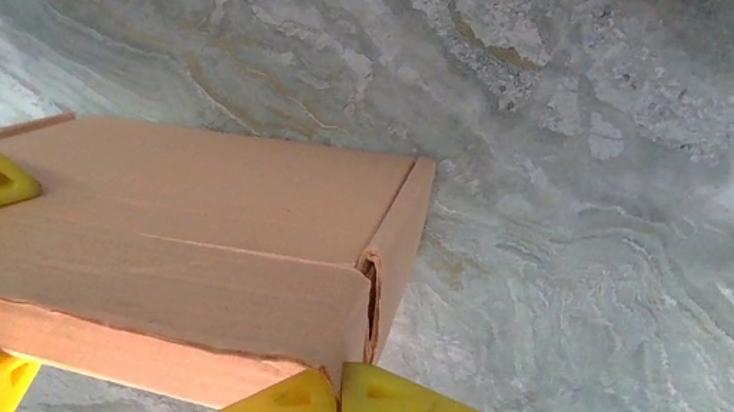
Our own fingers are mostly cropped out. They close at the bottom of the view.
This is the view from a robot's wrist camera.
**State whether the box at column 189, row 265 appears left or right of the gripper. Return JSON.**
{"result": "left"}

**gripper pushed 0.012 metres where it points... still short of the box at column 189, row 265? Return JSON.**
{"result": true}

